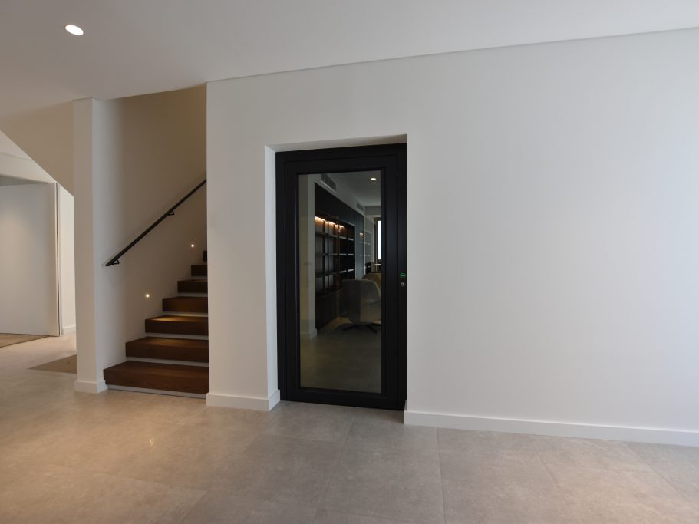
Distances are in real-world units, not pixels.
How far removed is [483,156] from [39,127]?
4.80 metres

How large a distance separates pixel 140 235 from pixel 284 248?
6.53 feet

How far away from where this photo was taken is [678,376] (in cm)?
254

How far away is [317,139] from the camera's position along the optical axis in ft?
9.69

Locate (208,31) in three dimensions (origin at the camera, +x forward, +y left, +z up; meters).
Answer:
(2.46, 0.96, 1.57)

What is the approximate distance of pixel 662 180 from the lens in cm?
253

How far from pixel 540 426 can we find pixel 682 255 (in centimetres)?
153

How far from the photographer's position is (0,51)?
8.90 ft

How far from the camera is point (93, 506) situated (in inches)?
74.0

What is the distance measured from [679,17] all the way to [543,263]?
5.74ft

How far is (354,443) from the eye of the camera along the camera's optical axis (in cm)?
253

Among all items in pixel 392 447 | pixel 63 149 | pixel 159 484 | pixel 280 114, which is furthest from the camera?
pixel 63 149

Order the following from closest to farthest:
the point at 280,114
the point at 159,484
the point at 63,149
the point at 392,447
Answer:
the point at 159,484, the point at 392,447, the point at 280,114, the point at 63,149

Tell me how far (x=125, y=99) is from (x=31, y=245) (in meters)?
3.71

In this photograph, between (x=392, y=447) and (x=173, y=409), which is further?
(x=173, y=409)

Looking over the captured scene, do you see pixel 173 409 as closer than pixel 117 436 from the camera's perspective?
No

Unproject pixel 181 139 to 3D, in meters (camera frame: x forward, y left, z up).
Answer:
(4.90, 2.28, 1.67)

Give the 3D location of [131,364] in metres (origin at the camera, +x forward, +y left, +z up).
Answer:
(3.73, 2.26, -1.07)

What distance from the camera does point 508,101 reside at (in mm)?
2681

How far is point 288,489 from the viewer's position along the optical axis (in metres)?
2.04

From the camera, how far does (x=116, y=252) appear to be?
12.5 ft

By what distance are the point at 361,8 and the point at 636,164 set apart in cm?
213

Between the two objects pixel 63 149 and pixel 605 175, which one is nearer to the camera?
pixel 605 175
